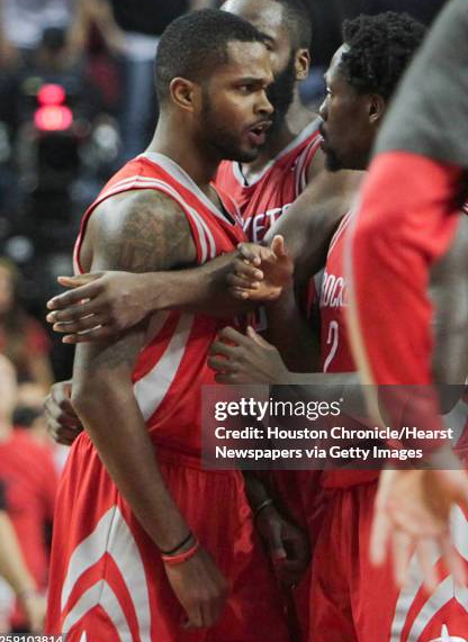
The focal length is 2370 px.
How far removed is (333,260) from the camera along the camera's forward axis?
6.10m

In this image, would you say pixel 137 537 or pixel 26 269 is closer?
pixel 137 537

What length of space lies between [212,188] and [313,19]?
6.37m

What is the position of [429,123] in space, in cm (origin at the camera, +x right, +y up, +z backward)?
(25, 25, -300)

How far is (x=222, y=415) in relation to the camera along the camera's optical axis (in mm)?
6056

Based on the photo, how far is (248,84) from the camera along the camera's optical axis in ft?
20.2

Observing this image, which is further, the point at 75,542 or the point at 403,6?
the point at 403,6

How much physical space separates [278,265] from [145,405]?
52 cm

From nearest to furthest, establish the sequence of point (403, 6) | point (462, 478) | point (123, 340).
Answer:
1. point (462, 478)
2. point (123, 340)
3. point (403, 6)

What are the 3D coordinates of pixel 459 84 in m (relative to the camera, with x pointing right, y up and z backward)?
(0.29, 0.30, -3.01)

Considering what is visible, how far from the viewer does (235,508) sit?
621 centimetres

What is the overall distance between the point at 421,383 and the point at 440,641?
101 inches

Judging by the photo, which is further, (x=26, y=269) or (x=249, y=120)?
(x=26, y=269)

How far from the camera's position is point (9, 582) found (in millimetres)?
8042

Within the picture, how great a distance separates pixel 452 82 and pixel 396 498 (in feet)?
1.81

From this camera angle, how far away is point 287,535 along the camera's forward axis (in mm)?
6338

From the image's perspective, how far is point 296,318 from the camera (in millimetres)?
6293

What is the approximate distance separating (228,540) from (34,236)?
951 cm

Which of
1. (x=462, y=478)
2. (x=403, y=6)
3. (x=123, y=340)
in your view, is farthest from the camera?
(x=403, y=6)

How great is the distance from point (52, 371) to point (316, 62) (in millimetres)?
2757

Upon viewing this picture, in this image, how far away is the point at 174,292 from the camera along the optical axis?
5.66 m

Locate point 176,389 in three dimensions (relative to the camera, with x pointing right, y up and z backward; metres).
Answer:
(-0.15, -0.17, -5.98)

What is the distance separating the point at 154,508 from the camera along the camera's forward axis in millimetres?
5681
